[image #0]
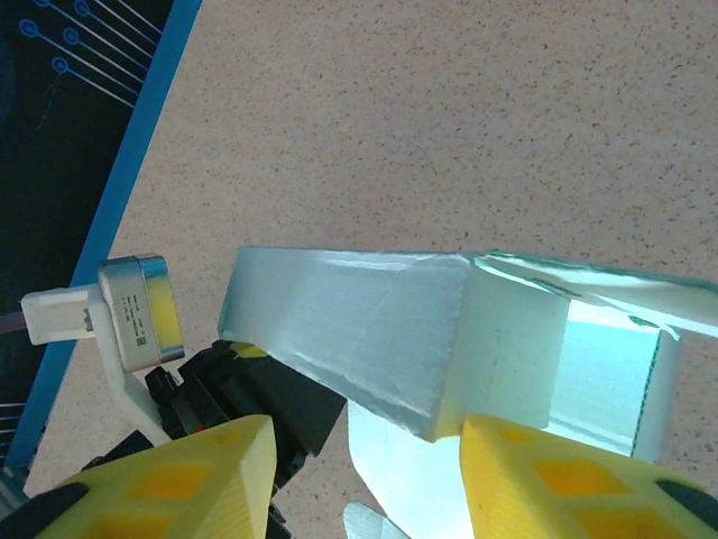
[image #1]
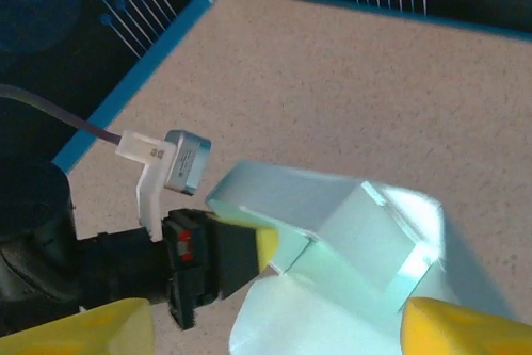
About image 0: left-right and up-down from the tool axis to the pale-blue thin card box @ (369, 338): Right by 0.0 in, up by 0.4 in
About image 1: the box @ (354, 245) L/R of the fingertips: Right
